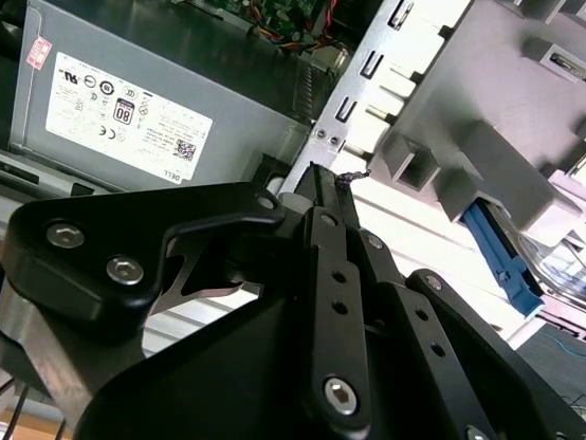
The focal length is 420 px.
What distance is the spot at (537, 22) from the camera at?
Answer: 31.4 centimetres
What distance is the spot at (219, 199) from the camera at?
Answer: 10.6 centimetres
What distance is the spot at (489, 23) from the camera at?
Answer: 31.6 centimetres
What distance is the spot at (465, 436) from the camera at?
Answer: 6.4 centimetres
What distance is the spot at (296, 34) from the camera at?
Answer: 31.0 centimetres
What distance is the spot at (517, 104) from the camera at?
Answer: 34.7 centimetres
